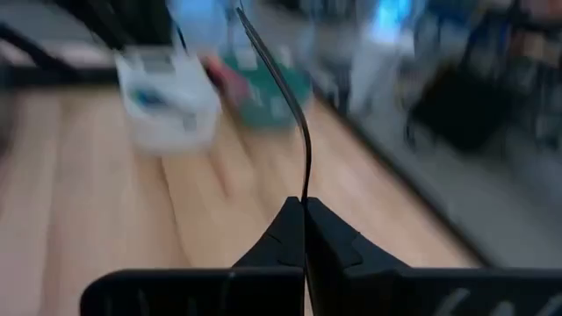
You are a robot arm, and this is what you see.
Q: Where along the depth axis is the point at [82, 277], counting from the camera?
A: 0.290 meters
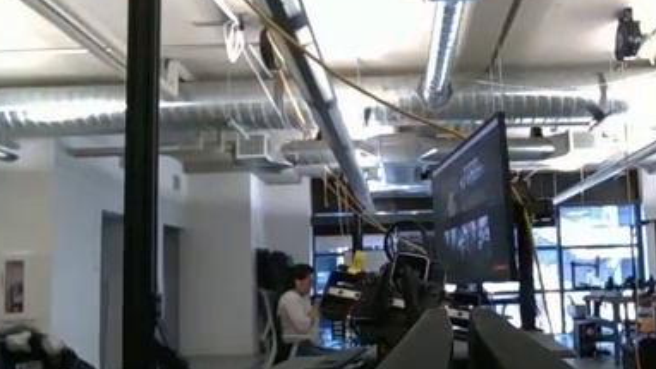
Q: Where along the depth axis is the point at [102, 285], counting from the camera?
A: 5.924 meters
